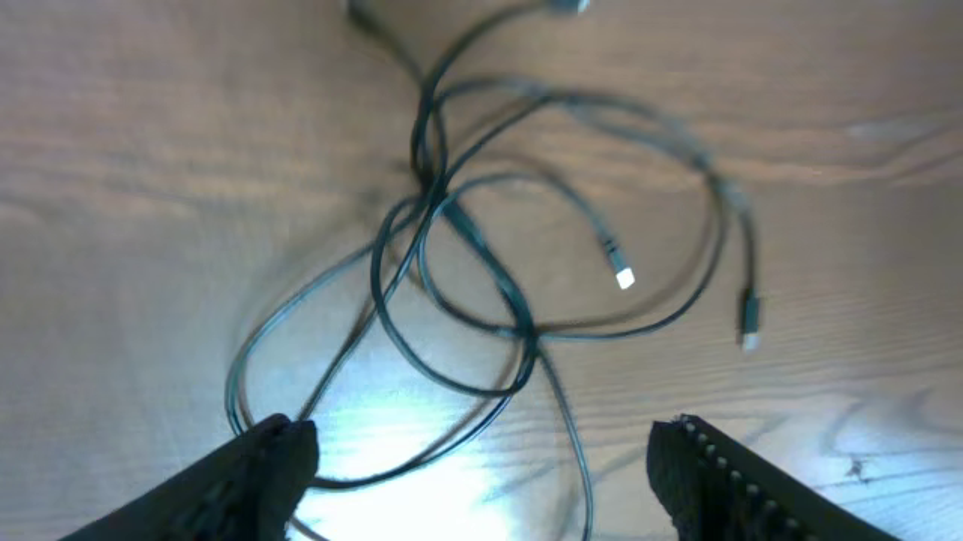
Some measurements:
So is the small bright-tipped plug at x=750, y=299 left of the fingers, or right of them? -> Right
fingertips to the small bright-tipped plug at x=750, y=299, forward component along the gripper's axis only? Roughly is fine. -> 253 mm
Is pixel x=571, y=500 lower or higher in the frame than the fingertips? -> Lower
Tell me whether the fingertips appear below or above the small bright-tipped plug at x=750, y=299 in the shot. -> Below
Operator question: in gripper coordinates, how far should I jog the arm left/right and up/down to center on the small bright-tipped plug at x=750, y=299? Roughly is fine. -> Right 202 mm / down 110 mm
